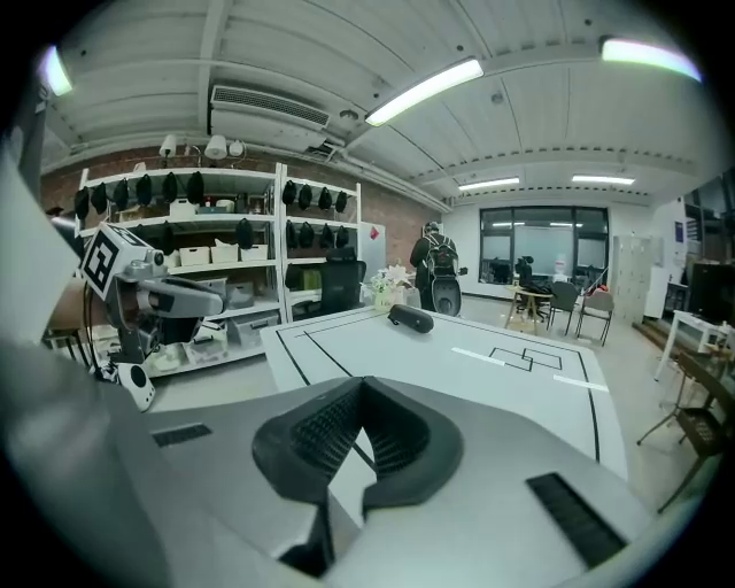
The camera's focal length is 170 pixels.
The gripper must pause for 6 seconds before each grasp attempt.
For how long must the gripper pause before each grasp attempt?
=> 6 seconds
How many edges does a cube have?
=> Twelve edges
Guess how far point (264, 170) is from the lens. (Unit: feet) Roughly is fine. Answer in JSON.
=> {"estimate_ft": 6}
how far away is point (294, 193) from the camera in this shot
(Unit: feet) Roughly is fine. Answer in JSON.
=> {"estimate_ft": 5}
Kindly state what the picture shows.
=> The picture shows a wide-angle view from a robotic gripper facing a white table in a room with shelves, chairs and a person in the background.
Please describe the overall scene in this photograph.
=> The view shows an indoor workspace with a white table marked with black lines, on which a dark elongated object and some flowers are visible. Shelving units holding bins and rows of dark hanging items stand along a brick wall to the left, near a robotic device bearing a square black-and-white marker. In the background, a person wearing a backpack stands in the room, with chairs, windows and lockers farther to the right.
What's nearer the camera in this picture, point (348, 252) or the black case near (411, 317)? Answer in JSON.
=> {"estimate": "black case near (411, 317)"}
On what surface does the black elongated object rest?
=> The black elongated object rests on the white table with black lines.
